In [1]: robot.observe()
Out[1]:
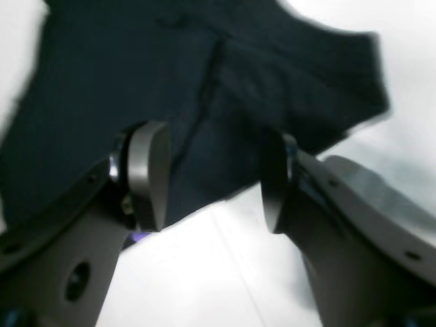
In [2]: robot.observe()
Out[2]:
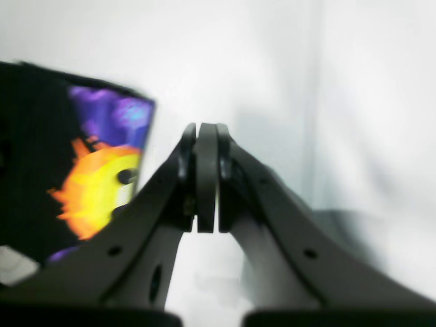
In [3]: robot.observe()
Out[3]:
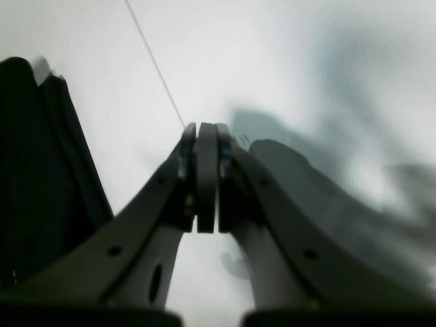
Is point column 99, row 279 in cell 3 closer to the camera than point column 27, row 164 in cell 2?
yes
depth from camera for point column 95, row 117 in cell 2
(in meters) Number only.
0.260
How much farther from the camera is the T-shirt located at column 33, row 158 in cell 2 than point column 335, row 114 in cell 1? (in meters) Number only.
0.114
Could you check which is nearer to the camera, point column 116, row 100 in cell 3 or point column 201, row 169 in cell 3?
point column 201, row 169 in cell 3
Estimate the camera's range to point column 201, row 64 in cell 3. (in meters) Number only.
0.186
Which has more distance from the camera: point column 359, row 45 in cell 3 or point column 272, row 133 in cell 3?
point column 272, row 133 in cell 3
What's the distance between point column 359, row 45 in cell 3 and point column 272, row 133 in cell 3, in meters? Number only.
0.070
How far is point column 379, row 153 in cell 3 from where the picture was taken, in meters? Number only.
0.148
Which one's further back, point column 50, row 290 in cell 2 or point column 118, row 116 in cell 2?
point column 118, row 116 in cell 2
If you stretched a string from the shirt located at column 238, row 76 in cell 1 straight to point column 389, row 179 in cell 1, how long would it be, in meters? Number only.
0.137
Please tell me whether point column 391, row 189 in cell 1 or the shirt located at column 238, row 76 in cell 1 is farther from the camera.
shirt located at column 238, row 76 in cell 1
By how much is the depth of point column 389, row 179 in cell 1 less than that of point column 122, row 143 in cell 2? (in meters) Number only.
0.086
